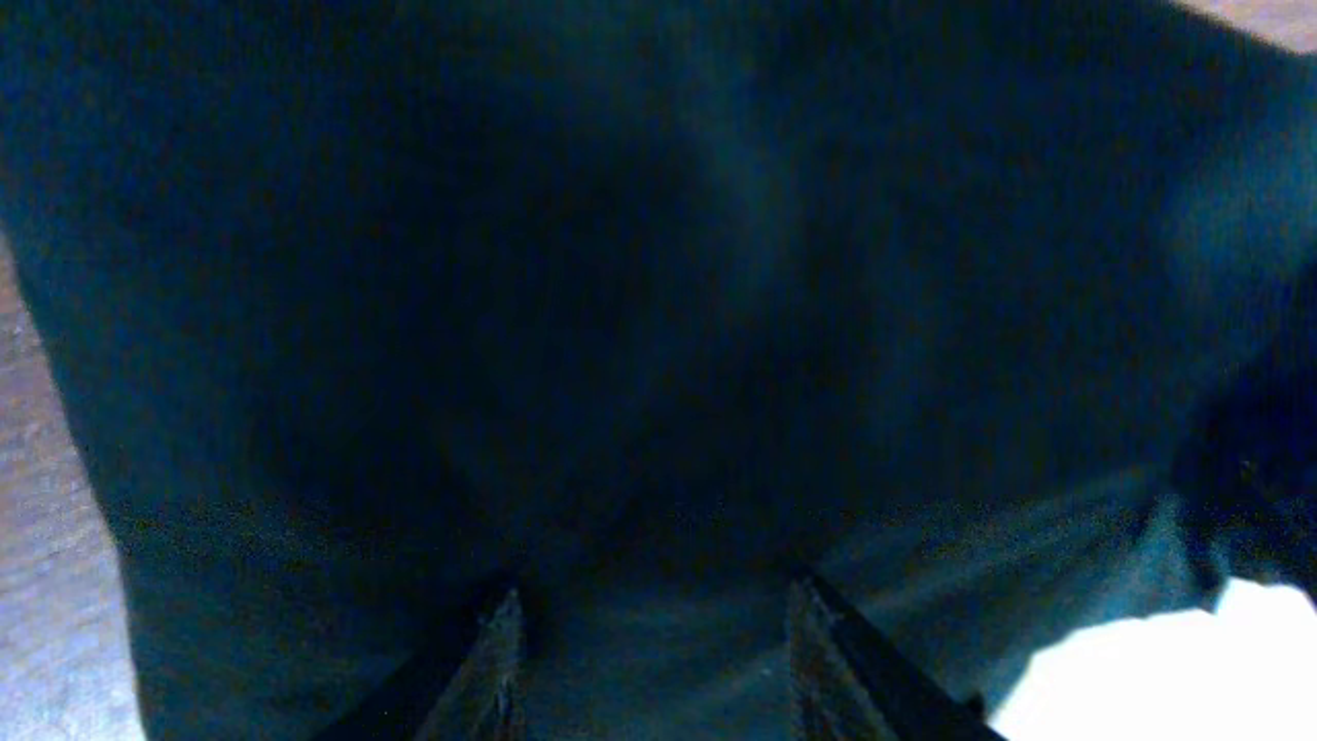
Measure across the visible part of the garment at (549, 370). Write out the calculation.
True size ≈ 21.4 cm
Edges: (54, 370), (1235, 370)
Size in pixels = 1235 − 54 = 1181 px
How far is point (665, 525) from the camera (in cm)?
11.3
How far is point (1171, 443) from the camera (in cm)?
14.6
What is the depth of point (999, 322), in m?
0.130
